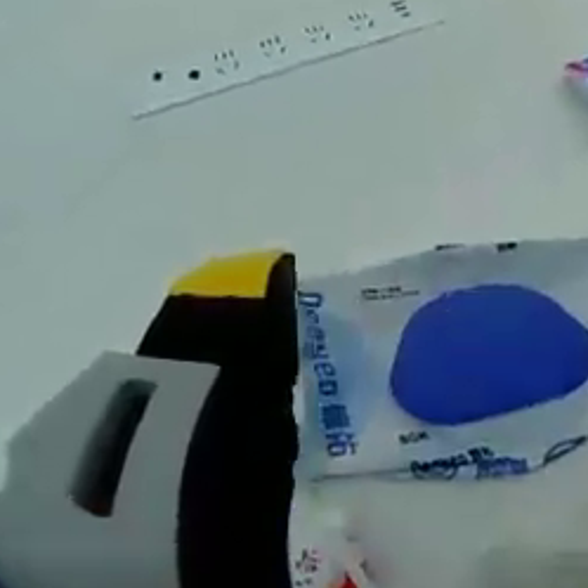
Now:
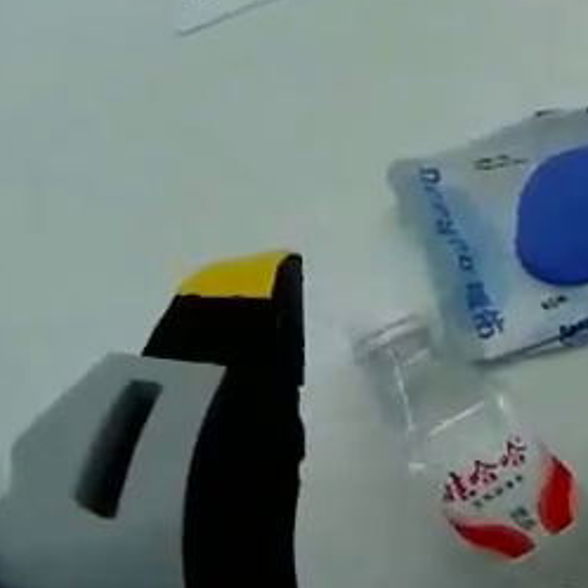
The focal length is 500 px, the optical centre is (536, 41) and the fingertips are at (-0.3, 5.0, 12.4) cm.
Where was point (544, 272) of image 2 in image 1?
[413, 406]
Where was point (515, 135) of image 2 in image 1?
[410, 268]
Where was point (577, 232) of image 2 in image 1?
[457, 372]
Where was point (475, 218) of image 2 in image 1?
[352, 345]
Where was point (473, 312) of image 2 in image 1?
[327, 432]
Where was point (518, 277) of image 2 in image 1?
[384, 406]
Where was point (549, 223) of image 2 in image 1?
[429, 359]
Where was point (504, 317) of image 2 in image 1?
[358, 441]
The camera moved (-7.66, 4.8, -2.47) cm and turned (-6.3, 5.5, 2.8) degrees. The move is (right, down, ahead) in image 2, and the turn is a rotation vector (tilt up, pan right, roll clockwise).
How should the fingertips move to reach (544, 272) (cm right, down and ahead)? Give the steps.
Match in image 1: (413, 406)
Lens distortion: too large to triangulate
Depth by eye ≈ 22.6 cm
Right of the camera ≈ 0.4 cm
Down from the camera ≈ 11.3 cm
Offset = (right, down, depth) - fingertips = (0.4, 11.3, 22.6) - (-0.3, 5.0, 12.4) = (0.7, 6.3, 10.2) cm
Is that point where the fingertips would close? no
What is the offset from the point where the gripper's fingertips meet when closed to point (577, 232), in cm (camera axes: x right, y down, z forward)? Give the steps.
Match in image 1: (457, 372)
Lens distortion: too large to triangulate
Depth by eye ≈ 24.6 cm
Right of the camera ≈ 2.1 cm
Down from the camera ≈ 10.0 cm
Offset = (right, down, depth) - fingertips = (2.1, 10.0, 24.6) - (-0.3, 5.0, 12.4) = (2.4, 5.0, 12.2) cm
Is that point where the fingertips would close? no
